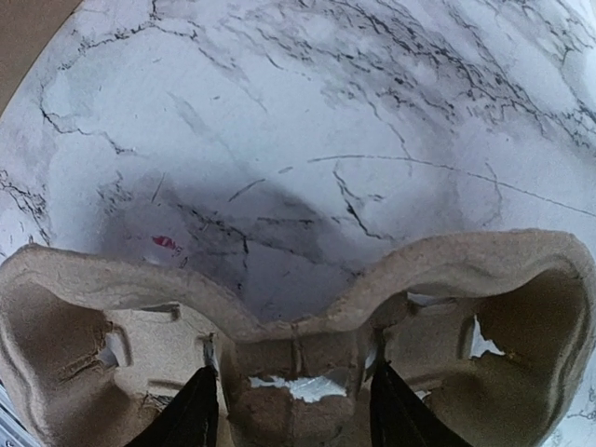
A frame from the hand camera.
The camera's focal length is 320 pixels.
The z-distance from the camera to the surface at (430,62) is 0.101 m.
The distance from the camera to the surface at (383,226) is 0.110 m.
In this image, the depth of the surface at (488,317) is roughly 0.108 m.
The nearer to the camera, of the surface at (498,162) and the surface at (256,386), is the surface at (256,386).
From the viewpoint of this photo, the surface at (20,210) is 0.108 m away.
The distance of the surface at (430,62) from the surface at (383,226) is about 0.064 m.
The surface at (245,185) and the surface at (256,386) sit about 0.064 m from each other.
